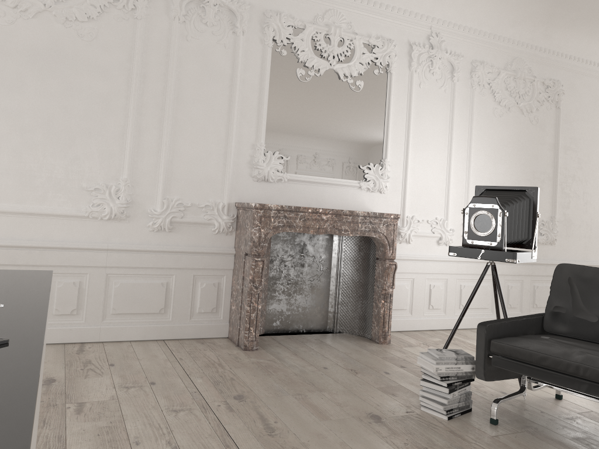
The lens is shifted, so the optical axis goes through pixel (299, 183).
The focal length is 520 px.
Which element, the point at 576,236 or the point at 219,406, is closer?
the point at 219,406

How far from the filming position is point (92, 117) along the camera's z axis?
4295 millimetres

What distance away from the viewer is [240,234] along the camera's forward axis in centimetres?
465

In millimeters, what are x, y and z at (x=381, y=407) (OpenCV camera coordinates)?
(514, 1415, 3255)

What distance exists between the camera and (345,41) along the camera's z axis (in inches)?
209

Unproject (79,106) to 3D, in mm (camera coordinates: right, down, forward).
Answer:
(-1810, -635, 4260)

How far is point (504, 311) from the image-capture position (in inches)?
151

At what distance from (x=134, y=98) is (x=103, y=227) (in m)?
1.12

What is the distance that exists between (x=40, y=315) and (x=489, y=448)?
97.9 inches

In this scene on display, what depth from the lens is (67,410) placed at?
2869 millimetres

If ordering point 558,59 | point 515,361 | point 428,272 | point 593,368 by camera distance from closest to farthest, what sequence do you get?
point 593,368 → point 515,361 → point 428,272 → point 558,59

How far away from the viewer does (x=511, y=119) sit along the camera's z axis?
6266 millimetres

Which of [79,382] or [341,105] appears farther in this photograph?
[341,105]

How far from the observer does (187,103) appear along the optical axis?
182 inches

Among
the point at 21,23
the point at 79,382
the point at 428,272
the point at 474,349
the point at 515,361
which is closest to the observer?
the point at 515,361

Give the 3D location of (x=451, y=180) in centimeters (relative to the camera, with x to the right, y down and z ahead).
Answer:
(173, -3, 586)

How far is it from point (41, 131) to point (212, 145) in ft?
4.59

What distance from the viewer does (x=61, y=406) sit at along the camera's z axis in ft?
9.60

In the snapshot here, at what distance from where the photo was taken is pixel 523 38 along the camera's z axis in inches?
250

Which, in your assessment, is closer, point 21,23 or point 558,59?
point 21,23

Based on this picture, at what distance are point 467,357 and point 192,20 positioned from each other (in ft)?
11.7

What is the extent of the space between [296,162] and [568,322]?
2687 mm

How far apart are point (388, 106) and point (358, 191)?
0.98 meters
